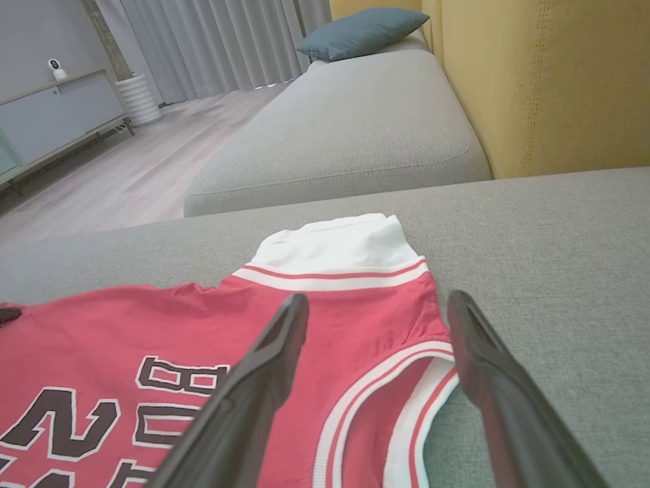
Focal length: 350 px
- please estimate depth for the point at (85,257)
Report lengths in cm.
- The camera is 44.3 centimetres from the point at (85,257).
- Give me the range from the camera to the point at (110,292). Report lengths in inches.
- Around 12.1 inches.
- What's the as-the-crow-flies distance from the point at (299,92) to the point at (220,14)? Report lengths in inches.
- Best guess: 120.1 inches.
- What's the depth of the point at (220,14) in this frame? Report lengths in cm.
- 346.9 centimetres, roughly.
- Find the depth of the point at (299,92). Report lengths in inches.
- The camera is 42.1 inches from the point at (299,92).
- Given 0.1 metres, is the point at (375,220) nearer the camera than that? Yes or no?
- No.
